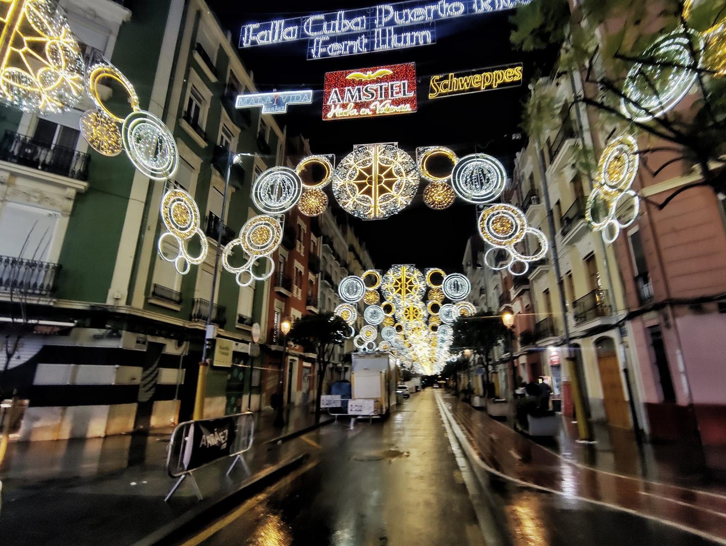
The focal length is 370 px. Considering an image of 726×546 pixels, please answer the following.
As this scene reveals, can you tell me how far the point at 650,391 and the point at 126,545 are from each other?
45.5 ft

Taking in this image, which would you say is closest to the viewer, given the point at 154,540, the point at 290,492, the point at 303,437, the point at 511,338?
the point at 154,540

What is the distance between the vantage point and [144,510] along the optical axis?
209 inches

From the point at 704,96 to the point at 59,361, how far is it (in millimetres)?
16648

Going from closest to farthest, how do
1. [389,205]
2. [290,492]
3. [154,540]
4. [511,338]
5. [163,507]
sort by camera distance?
[154,540] < [163,507] < [290,492] < [389,205] < [511,338]

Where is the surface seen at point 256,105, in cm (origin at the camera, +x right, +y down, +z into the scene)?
(-246, -391, 874)

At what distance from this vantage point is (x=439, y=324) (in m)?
36.2

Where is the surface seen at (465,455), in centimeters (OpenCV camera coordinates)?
(263, 465, 944)

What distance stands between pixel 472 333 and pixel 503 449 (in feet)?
51.9

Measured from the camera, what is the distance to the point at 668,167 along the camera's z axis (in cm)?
1059

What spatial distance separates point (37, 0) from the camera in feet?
14.9

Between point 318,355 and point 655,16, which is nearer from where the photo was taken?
point 655,16

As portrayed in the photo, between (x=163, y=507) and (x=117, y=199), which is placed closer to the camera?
(x=163, y=507)

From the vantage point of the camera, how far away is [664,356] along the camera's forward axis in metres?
11.0

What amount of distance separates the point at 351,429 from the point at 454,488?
31.9 ft

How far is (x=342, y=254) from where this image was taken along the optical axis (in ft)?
151

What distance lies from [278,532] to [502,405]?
16563 millimetres

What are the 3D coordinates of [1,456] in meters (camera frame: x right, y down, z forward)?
(-8.41, 4.28, 9.11)

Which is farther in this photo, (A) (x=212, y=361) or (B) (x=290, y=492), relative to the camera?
(A) (x=212, y=361)

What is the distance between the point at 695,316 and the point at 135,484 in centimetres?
1373

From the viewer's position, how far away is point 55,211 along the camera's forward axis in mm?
12995

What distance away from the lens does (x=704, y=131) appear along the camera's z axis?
4.24m

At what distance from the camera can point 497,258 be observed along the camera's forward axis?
33.0 meters
